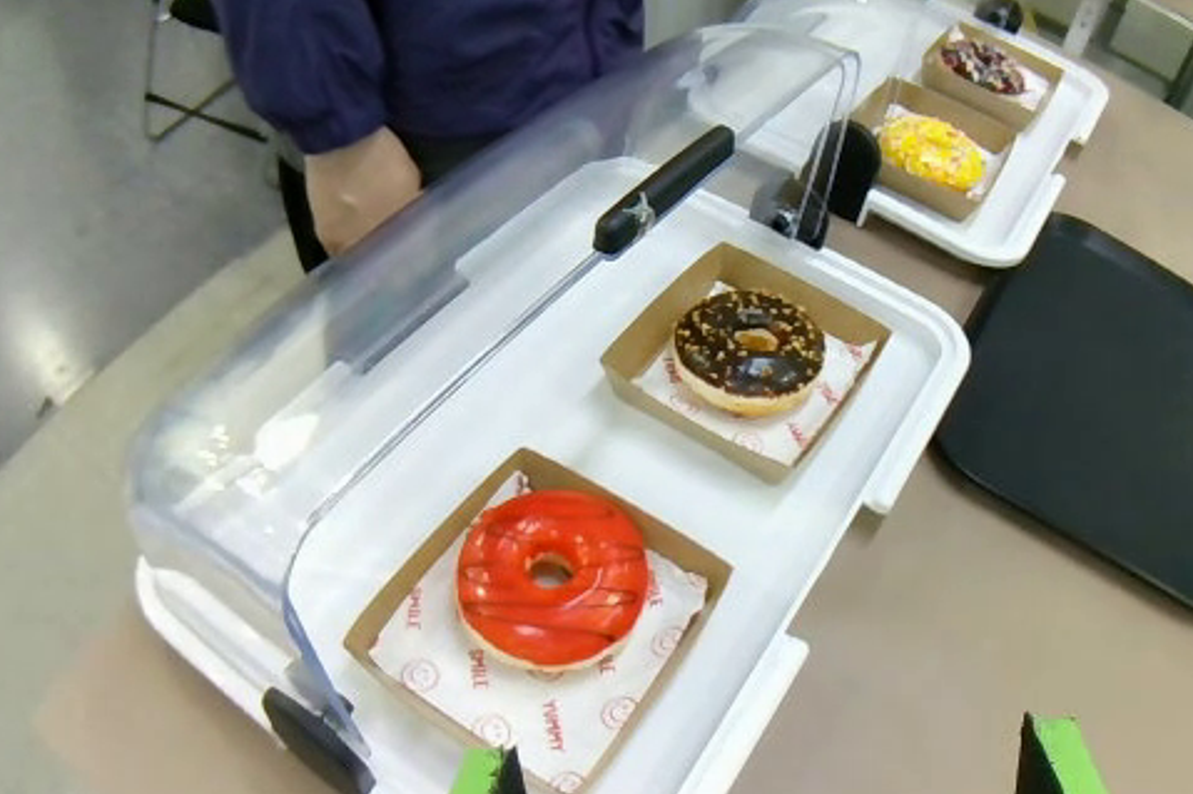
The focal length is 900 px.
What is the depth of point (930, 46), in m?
0.854
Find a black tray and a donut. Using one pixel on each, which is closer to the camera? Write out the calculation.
Black tray: at (1117, 406), depth ≈ 61.8 cm
Donut: at (554, 571), depth ≈ 43.2 cm
Depths: 43.2 < 61.8
Closer to the camera: donut
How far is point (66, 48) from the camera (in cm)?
202.1
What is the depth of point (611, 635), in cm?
41.1
